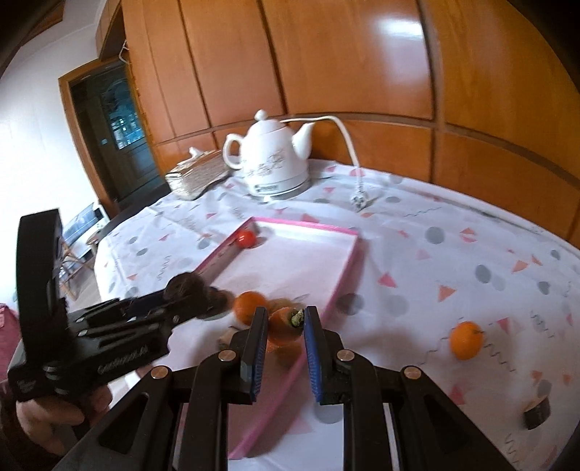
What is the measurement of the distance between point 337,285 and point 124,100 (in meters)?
4.99

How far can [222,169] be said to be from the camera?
0.66 metres

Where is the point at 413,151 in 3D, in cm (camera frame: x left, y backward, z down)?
(-26.7, -37.5, -21.1)

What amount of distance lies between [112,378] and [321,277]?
250 mm

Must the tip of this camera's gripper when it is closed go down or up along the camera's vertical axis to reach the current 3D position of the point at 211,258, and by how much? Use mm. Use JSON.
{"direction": "up", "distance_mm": 28}

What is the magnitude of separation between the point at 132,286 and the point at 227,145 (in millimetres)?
386

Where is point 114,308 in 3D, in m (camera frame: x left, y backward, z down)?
(0.155, -0.155, 0.051)

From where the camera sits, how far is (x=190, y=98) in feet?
2.28

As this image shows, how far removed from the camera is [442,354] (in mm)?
174

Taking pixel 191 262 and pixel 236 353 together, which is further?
pixel 191 262

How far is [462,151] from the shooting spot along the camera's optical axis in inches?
11.72

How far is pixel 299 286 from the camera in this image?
0.914ft

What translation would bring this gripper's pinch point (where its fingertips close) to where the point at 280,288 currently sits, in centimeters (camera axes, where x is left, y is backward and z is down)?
(0.7, -15.3, 0.8)

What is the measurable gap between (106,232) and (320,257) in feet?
2.58

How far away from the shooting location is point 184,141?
0.93m

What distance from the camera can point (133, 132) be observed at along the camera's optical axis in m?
3.10

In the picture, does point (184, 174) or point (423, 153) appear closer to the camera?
point (423, 153)

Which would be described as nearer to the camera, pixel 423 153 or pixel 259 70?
pixel 423 153

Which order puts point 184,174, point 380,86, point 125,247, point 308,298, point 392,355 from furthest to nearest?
point 184,174 → point 125,247 → point 380,86 → point 308,298 → point 392,355

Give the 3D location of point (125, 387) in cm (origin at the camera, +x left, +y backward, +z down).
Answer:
(20.5, -19.2, 17.4)

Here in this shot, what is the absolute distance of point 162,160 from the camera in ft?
4.10

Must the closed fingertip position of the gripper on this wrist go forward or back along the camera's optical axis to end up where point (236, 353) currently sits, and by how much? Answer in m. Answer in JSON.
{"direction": "back", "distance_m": 0.048}

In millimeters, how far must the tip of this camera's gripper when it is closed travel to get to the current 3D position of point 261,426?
112

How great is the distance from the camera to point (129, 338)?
9.3 cm

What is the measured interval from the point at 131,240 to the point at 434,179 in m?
0.76

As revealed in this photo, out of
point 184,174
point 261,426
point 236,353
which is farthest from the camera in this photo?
point 184,174

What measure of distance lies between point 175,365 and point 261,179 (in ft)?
1.25
